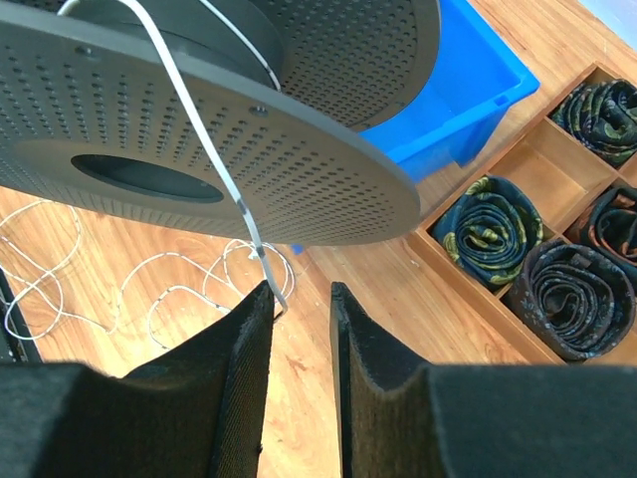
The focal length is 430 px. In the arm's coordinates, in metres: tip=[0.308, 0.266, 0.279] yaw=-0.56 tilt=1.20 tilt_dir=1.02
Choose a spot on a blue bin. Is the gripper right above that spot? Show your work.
Blue bin: pixel (437, 133)
Spot straight below the gripper: (324, 350)
Error right in the image: about 0.091 m
Error up in the image: about 0.156 m
Image right, in the arm's axes = (cos(yaw), sin(yaw)) = (cos(-0.56), sin(-0.56)) = (0.847, -0.531)
Image up, in the arm's axes = (-sin(yaw), cos(yaw)) = (0.531, 0.847)
Move = error right * image right + error up * image up = 0.091 * (0.847, -0.531) + 0.156 * (0.531, 0.847) = (0.160, 0.084) m
Goal = tip + move = (0.308, 0.266) + (0.160, 0.084) = (0.468, 0.350) m
Distance to move = sqrt(0.160^2 + 0.084^2) = 0.181 m
Lined up (within 0.02 m)? 0.181 >= 0.02, so no
